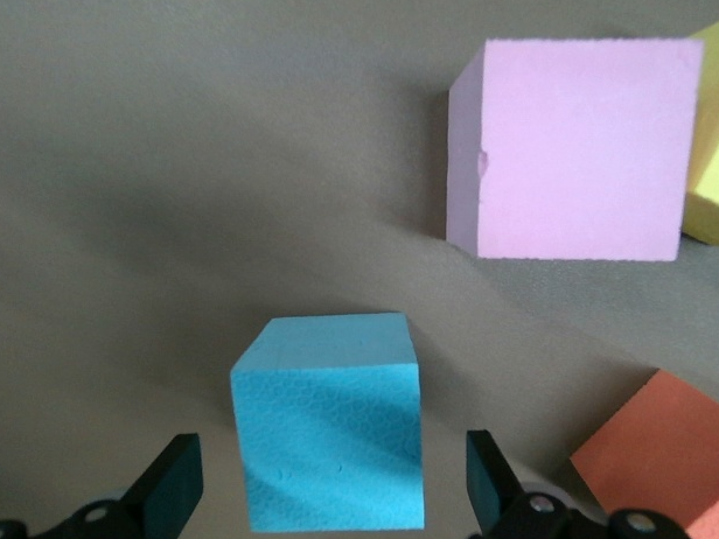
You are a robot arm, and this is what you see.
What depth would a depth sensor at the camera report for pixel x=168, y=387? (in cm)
20.7
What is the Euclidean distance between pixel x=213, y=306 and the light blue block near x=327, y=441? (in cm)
8.9
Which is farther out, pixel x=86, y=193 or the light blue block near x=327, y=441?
pixel x=86, y=193
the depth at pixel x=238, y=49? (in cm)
18.1
